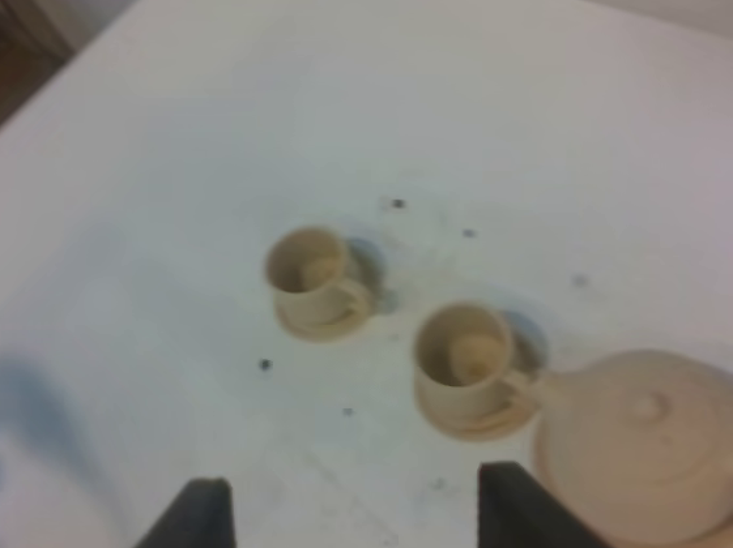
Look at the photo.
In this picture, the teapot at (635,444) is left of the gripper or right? right
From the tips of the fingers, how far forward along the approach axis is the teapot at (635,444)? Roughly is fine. 7 in
